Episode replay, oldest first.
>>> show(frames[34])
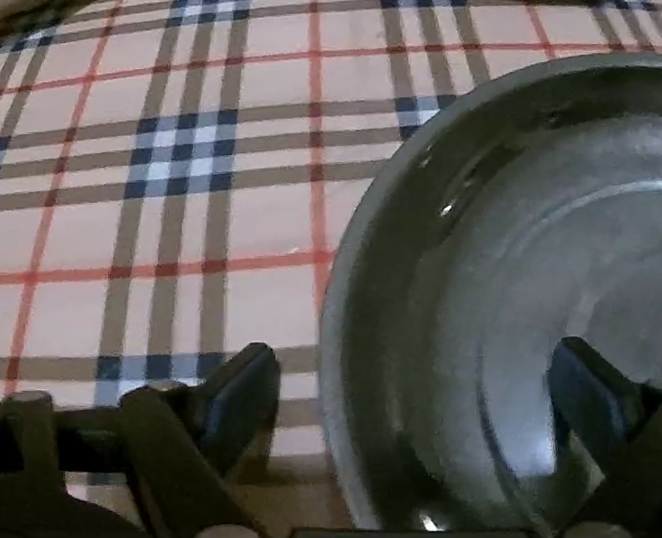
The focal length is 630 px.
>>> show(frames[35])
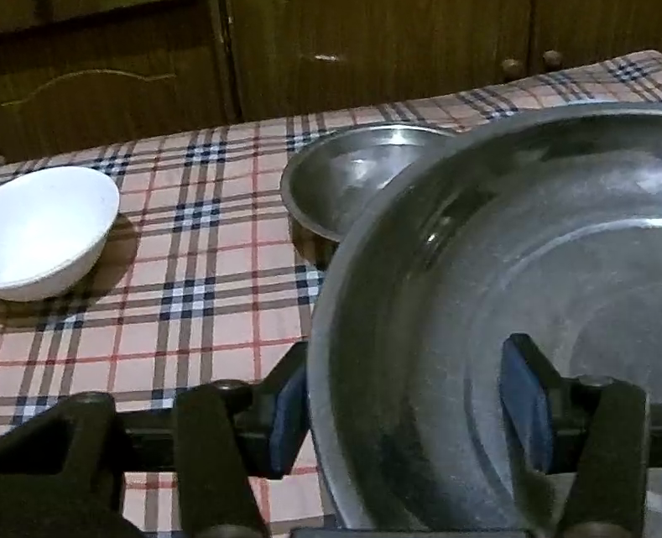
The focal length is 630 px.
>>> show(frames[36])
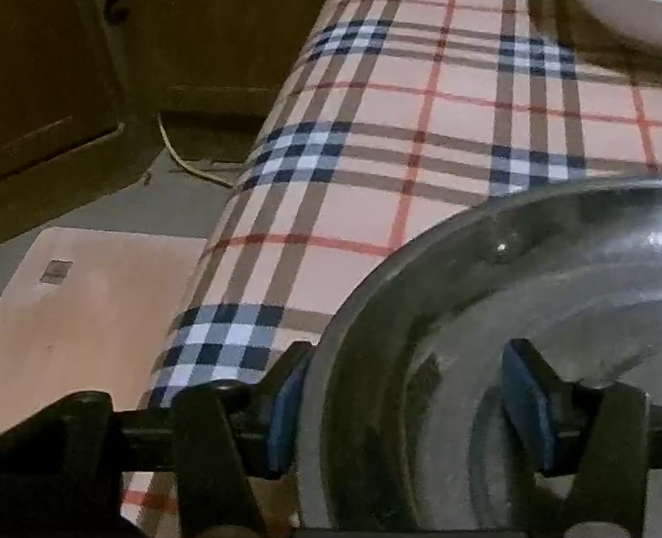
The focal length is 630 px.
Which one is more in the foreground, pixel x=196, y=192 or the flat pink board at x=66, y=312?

flat pink board at x=66, y=312

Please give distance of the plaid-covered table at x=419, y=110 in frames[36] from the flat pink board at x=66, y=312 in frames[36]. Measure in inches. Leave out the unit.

10.8

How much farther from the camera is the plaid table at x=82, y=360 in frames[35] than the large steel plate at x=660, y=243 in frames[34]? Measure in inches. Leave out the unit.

9.3

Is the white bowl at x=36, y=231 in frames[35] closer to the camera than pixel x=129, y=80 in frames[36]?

yep

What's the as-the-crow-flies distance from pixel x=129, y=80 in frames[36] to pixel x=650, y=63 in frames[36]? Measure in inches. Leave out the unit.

32.2

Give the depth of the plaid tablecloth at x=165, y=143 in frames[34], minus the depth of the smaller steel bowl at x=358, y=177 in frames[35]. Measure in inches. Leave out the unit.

-11.2

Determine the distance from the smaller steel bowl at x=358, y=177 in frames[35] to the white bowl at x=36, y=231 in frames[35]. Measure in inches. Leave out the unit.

11.1

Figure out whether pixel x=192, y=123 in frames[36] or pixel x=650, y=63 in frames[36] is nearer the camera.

pixel x=650, y=63 in frames[36]

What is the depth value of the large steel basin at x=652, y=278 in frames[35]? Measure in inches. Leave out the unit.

7.1

